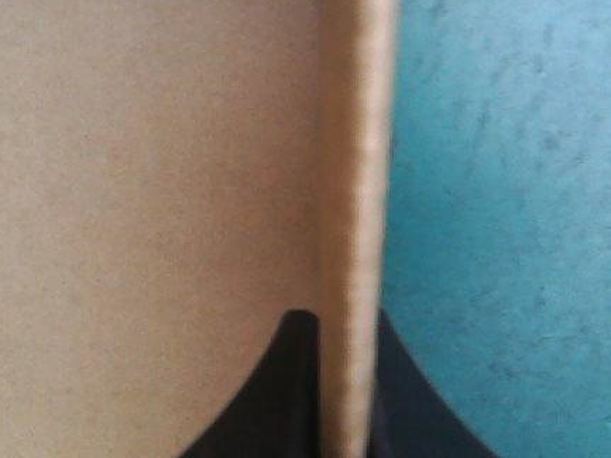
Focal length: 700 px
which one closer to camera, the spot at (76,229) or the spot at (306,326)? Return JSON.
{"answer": "spot at (306,326)"}

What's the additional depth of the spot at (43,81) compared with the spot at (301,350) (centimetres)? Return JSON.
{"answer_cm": 5.0}

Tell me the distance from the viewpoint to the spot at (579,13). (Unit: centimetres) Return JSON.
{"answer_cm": 15.3}

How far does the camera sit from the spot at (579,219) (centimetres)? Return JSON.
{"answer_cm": 16.5}

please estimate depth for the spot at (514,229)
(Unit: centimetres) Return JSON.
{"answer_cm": 16.8}

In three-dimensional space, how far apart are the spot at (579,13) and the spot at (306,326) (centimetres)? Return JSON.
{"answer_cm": 9.8}

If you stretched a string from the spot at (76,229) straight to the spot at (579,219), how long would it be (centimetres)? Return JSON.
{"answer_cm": 11.8}

